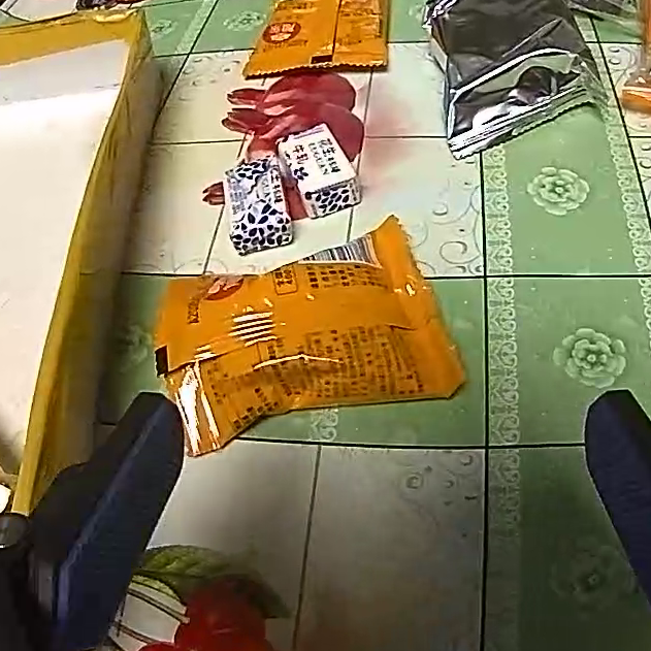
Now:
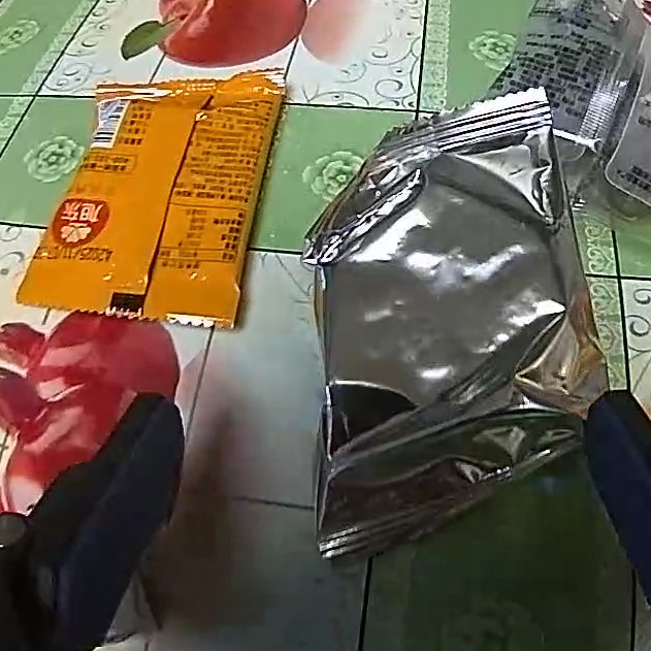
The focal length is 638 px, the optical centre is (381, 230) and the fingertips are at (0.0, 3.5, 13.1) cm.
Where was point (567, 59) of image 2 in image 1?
out of view
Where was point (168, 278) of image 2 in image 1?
[343, 49]
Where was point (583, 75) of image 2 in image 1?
out of view
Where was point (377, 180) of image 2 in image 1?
out of view
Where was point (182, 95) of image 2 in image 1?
out of view
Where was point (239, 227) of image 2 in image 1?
[381, 27]
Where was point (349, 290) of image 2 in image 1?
[451, 22]
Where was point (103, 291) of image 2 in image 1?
[305, 57]
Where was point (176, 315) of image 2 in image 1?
[350, 64]
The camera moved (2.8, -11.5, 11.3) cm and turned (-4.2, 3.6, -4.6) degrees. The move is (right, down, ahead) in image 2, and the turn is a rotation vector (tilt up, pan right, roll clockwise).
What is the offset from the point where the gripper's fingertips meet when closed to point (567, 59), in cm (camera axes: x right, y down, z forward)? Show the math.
Same point in image 1: out of view, so can't triangulate
Depth ≈ 16.7 cm
Right of the camera ≈ 5.2 cm
Down from the camera ≈ -4.7 cm
From the fingertips = (right, down, depth) - fingertips = (5.2, -4.7, 16.7) - (0.0, 3.5, 13.1) = (5.2, -8.2, 3.6) cm
Between the fingers? no
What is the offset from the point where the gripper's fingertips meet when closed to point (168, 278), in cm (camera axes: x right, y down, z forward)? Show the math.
Same point in image 1: (343, 49)
Lens distortion: small
Without the rotation = (343, 49) rotated by (4.2, -3.6, 4.6) degrees = (318, -8)
Parallax in y = -8 - 278 = -286 px
Pixels from centre = -8 - 230 = -238 px
Depth = (focal length · move down - pixels from centre · move ahead) / parallax = (638 · (-11.5) - (-238) · 11.3) / (-286) = (-7337 - (-2689.4)) / (-286) = -4647.6 / (-286) = 16.3 cm
Right of the camera ≈ -5.7 cm
Down from the camera ≈ 1.3 cm
From the fingertips = (right, down, depth) - fingertips = (-5.7, 1.3, 16.3) - (0.0, 3.5, 13.1) = (-5.7, -2.2, 3.2) cm
Between the fingers? no
